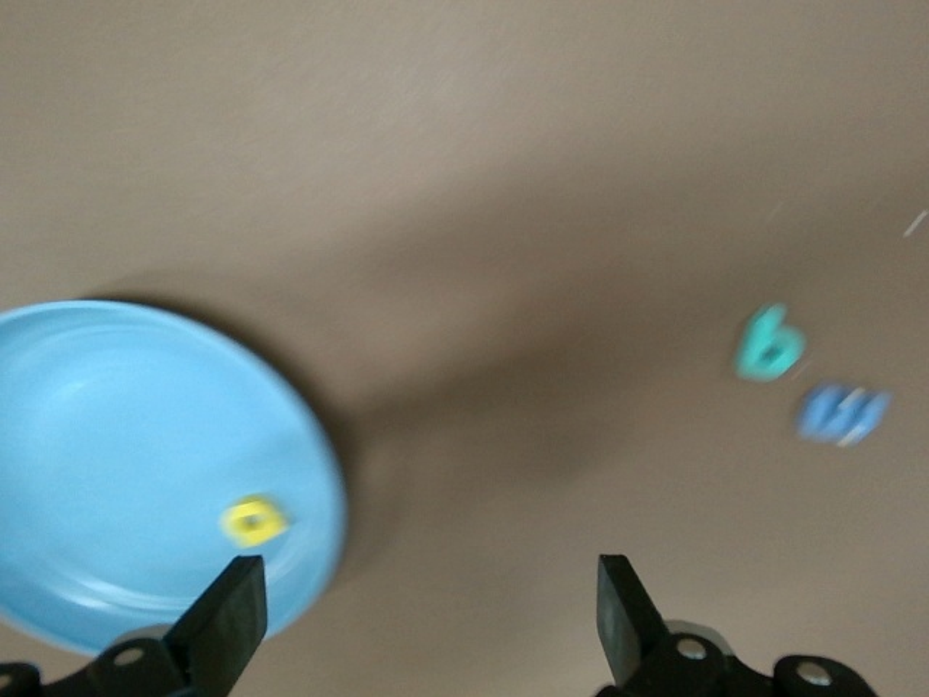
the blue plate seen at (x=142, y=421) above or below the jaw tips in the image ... Above
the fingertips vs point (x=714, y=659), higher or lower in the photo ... Higher
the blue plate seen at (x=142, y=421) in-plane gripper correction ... Left: 14.9 centimeters, up: 2.0 centimeters
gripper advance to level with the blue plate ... 11.0 centimeters
